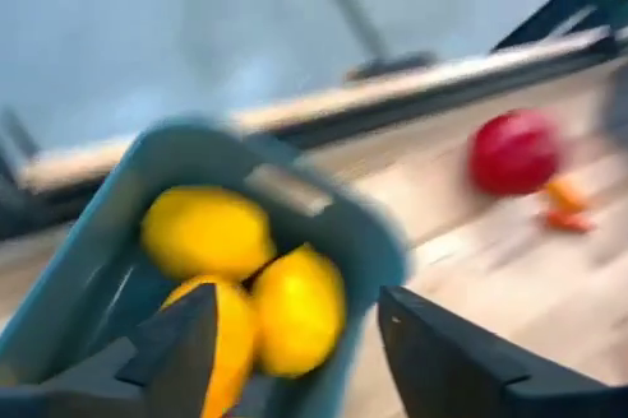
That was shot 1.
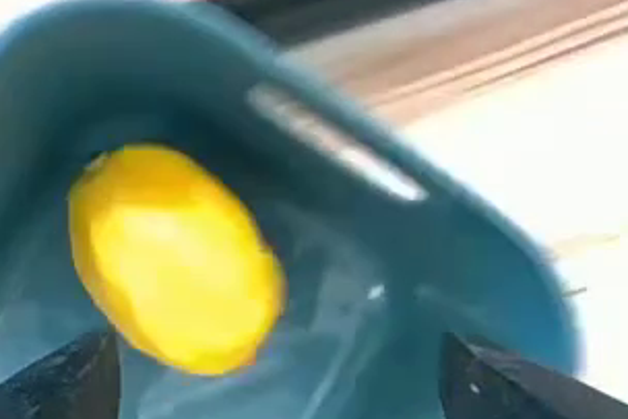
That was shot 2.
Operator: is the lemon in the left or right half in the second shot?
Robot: left
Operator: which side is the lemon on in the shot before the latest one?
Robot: left
